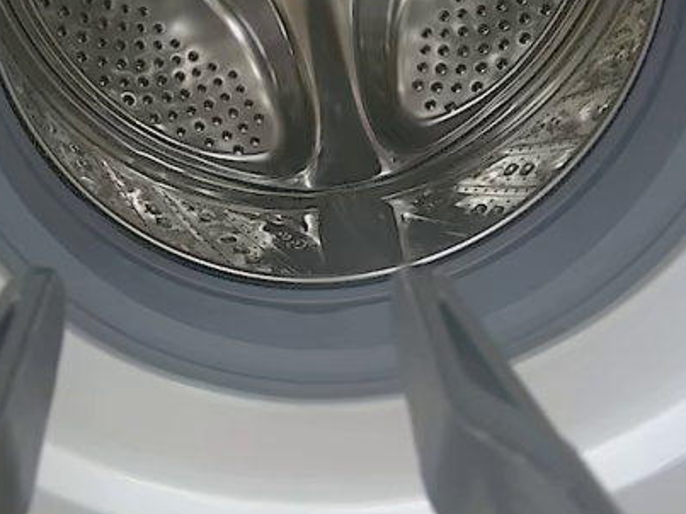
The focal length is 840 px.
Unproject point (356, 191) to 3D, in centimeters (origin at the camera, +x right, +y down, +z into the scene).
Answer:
(1.0, -5.9, 76.4)

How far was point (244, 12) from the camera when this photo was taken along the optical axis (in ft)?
2.270

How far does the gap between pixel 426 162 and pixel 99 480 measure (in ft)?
1.494

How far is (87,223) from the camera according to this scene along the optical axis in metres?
0.400

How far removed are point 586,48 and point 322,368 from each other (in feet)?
1.428

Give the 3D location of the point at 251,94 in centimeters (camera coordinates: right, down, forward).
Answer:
(-8.3, -14.3, 73.6)

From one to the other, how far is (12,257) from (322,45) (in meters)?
0.426

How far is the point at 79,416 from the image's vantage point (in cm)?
40.3

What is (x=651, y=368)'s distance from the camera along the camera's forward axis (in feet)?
1.332

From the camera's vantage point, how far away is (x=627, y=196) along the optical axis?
369mm

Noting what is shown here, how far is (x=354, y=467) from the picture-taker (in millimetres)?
430

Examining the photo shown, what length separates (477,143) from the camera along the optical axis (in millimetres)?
755

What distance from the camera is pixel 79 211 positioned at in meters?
0.407

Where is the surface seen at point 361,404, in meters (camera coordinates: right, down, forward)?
(0.008, 0.071, 0.410)

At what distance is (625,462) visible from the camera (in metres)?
0.419
